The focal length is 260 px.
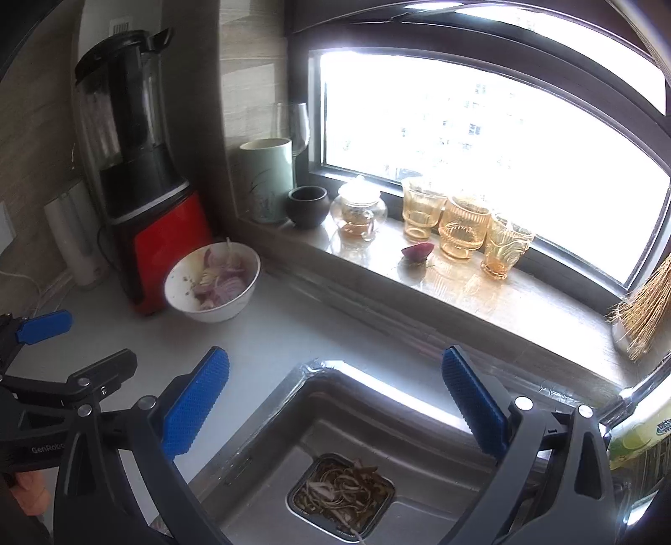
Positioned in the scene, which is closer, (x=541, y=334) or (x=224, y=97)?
(x=541, y=334)

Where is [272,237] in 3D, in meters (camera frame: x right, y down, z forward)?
(-0.105, -0.065, 0.430)

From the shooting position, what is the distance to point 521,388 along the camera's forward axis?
0.923 feet

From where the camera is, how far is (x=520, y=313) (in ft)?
0.948

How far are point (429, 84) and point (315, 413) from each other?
2.029ft

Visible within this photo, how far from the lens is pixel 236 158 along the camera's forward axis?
395 mm

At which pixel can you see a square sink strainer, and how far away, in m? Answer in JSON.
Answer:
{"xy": [341, 494], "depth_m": 0.338}

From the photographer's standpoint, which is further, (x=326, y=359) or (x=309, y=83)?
(x=309, y=83)

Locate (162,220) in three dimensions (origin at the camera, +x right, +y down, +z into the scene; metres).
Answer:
(-0.274, -0.089, 0.341)

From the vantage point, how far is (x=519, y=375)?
286 millimetres

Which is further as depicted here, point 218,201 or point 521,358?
point 218,201

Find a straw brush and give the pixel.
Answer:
[641, 310]

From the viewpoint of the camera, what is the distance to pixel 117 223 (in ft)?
0.944

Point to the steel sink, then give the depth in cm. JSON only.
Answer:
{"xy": [268, 423], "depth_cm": 27.6}

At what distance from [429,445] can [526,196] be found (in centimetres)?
43.2

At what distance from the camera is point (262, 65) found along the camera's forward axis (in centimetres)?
33.0

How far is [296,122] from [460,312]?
41.9 centimetres

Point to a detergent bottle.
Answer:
(637, 435)

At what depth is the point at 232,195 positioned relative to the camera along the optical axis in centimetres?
43.0

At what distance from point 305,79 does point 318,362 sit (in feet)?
1.620

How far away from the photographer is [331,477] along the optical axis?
0.363m
